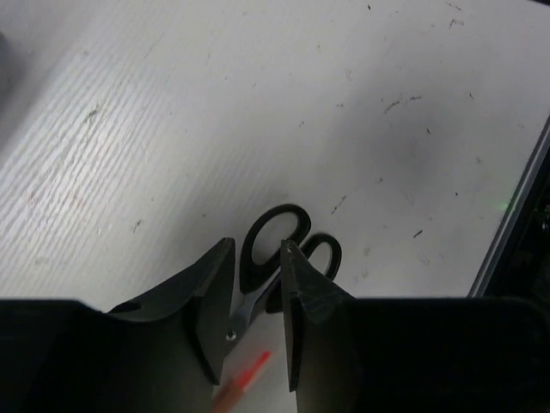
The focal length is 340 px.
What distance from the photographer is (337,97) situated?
0.719ft

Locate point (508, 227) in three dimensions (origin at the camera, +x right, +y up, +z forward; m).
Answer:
(0.200, -0.015, 0.278)

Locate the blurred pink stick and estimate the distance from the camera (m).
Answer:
(241,385), 0.205 m

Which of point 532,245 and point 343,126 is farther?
point 532,245

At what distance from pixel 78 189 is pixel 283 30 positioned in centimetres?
14.9

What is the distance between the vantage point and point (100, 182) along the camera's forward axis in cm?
17.6

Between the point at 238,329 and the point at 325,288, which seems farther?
the point at 238,329

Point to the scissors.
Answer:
(277,258)

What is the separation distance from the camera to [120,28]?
175mm

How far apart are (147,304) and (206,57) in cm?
15.7

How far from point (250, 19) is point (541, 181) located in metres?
0.270

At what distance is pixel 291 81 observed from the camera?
208mm

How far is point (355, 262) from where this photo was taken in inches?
9.10

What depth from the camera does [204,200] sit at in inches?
7.67

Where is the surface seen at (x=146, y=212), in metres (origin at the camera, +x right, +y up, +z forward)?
(-0.067, -0.001, 0.185)

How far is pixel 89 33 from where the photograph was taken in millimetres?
170

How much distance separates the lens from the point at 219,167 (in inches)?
7.73

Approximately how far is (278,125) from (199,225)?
0.077 m

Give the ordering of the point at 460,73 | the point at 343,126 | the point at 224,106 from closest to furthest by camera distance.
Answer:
the point at 224,106 → the point at 343,126 → the point at 460,73
